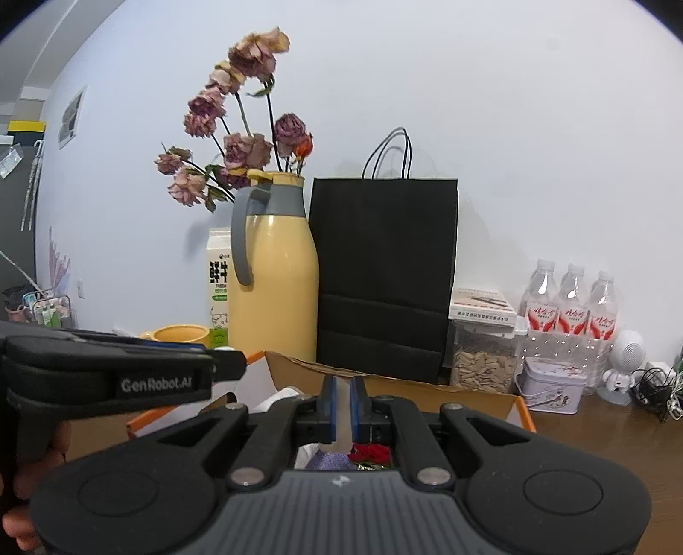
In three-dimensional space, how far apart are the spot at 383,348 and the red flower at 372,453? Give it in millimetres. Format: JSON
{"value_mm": 263}
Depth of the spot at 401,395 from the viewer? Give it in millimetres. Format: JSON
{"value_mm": 356}
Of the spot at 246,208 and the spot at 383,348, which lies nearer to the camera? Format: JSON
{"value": "spot at 246,208"}
